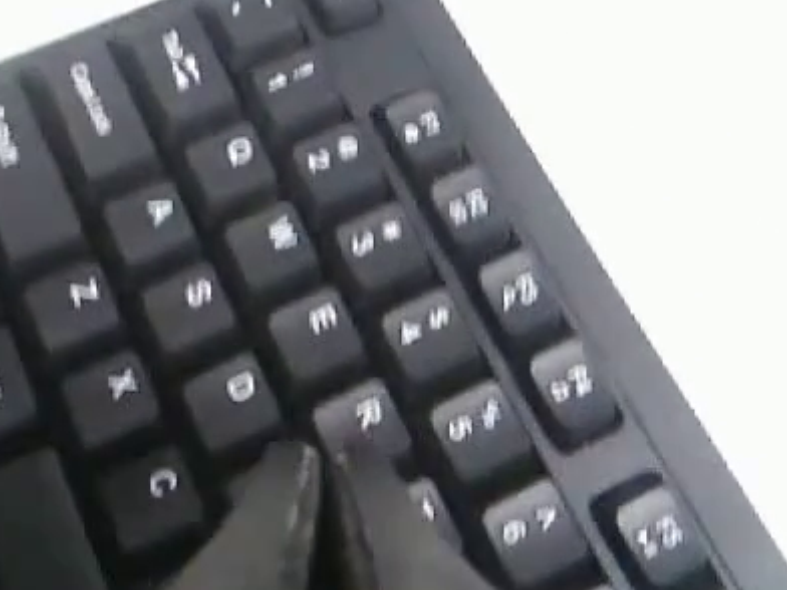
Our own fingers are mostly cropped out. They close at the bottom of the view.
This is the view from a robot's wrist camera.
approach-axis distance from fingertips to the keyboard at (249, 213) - 0.084 m
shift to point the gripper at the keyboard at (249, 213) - 0.012 m left and 0.020 m up
